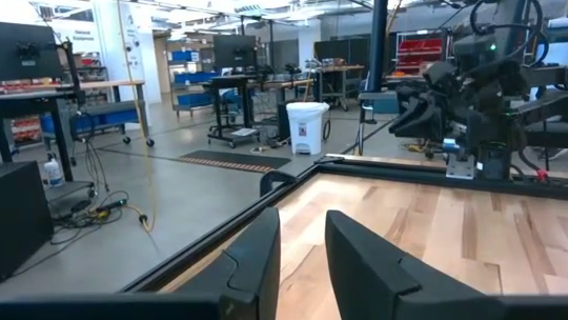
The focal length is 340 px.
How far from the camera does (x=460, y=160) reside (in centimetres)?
77.4

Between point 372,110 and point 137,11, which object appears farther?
point 137,11

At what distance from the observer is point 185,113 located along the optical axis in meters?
6.448

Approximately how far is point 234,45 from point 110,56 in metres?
2.497

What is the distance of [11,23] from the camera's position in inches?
95.86

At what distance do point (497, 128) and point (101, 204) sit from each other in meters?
3.002

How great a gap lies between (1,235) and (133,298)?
2.451 metres

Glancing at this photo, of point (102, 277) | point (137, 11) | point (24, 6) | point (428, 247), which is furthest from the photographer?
point (137, 11)

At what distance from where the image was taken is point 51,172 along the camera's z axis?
2.976 metres

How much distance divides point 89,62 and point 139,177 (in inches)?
115.22

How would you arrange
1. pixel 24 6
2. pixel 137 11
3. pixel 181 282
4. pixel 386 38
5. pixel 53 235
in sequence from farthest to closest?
pixel 137 11 → pixel 24 6 → pixel 53 235 → pixel 386 38 → pixel 181 282

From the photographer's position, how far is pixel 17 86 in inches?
105.17

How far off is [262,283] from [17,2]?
6.500 m

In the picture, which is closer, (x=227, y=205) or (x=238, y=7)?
(x=227, y=205)

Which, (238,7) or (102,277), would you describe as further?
(238,7)

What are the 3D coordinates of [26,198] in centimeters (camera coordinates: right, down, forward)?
(-164.6, 24.6, 210.0)

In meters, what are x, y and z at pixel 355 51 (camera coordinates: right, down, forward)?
(1.174, -1.807, 5.716)

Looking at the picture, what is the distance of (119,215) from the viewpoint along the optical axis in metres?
2.699

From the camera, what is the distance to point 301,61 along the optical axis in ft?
19.614

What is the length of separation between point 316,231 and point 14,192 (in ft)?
7.249

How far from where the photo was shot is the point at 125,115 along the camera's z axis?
4701 mm

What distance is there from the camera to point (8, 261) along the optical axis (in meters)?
1.900

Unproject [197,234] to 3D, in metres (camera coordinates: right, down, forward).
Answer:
(-0.606, 0.517, 2.347)
